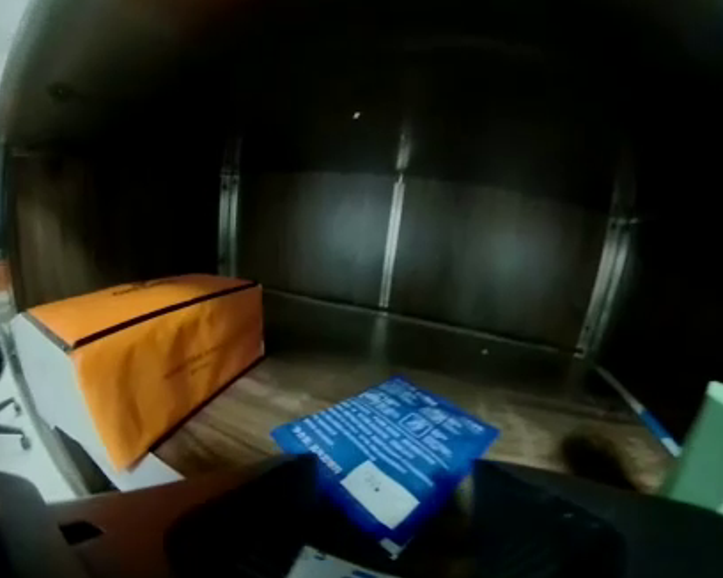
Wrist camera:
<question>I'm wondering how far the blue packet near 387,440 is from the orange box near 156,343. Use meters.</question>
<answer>0.145 m</answer>
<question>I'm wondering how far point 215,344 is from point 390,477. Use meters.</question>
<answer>0.147 m</answer>
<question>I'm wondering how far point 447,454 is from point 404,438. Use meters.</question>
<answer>0.029 m</answer>
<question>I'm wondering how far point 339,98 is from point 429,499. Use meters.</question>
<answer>0.559 m</answer>
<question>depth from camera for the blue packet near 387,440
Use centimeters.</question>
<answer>14.7 cm</answer>
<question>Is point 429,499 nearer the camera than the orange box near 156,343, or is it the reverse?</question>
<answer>point 429,499</answer>
